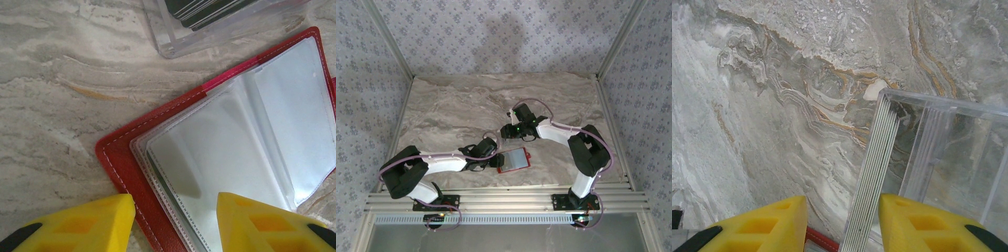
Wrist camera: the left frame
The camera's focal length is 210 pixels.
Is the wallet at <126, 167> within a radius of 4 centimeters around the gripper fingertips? Yes.
